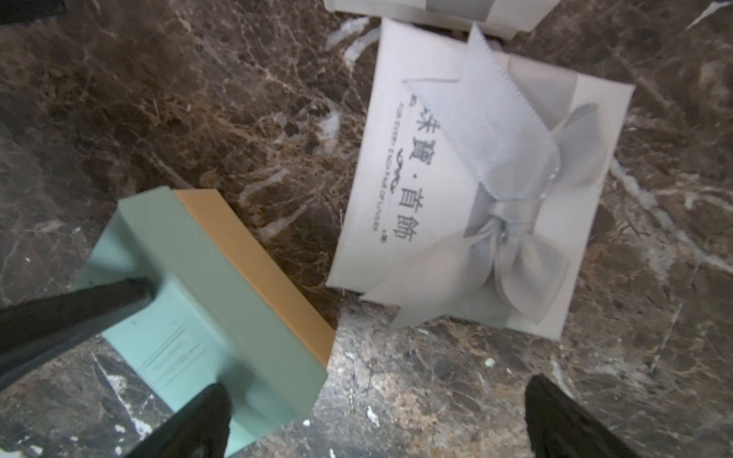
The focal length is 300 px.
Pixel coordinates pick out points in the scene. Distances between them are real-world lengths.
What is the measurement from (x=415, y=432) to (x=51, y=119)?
0.651 feet

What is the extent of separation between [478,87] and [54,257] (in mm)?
180

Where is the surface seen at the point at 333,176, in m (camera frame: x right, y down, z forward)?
(-0.013, -0.020, 0.124)

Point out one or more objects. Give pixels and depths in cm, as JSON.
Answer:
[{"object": "mint box", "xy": [226, 282], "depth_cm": 9.9}]

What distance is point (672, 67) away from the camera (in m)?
0.112

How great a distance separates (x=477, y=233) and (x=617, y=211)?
81 millimetres

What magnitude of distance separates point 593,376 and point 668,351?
3.3cm

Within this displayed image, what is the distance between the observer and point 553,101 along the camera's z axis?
0.262 feet

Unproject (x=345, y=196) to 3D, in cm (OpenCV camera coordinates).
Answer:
(-0.9, -1.3, 12.5)

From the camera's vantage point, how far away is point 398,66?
0.268ft

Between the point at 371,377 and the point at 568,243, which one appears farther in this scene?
the point at 371,377

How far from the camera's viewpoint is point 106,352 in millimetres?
139

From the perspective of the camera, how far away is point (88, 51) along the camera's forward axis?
4.84 inches

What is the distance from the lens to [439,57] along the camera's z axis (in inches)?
3.16

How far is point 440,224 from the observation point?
0.280ft

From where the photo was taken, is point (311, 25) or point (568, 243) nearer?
point (568, 243)

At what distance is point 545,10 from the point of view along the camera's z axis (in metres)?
0.086
